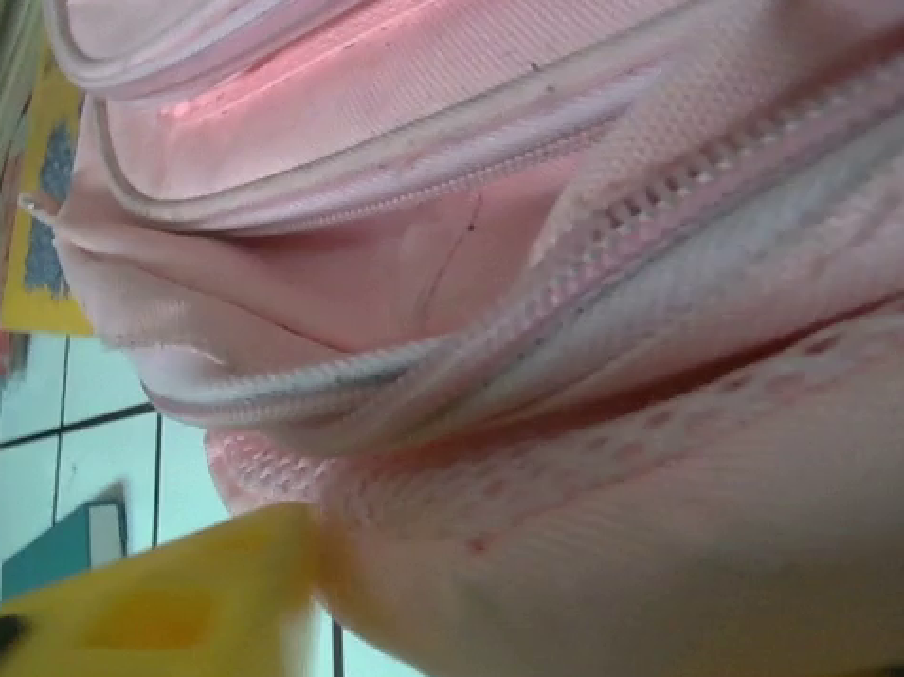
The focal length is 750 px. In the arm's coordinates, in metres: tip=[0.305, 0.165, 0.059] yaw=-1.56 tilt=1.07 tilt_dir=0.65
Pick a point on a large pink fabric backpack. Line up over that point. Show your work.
Large pink fabric backpack: pixel (577, 249)
Where the gripper would land: (427, 538)
Error right in the image ≈ 0.031 m
Error up in the image ≈ 0.028 m
Image right, in the arm's axes = (cos(yaw), sin(yaw)) = (cos(-1.56), sin(-1.56)) = (0.011, -1.000)
Image up, in the arm's axes = (-sin(yaw), cos(yaw)) = (1.000, 0.011)
Move = error right × image right + error up × image up = 0.031 × (0.011, -1.000) + 0.028 × (1.000, 0.011) = (0.028, -0.031) m
Target = tip + move = (0.305, 0.165) + (0.028, -0.031) = (0.333, 0.134) m
Distance to move = √(0.028² + (-0.031)²) = 0.042 m
Lined up before moving (within 0.02 m)? 0.042 ≥ 0.02, so no
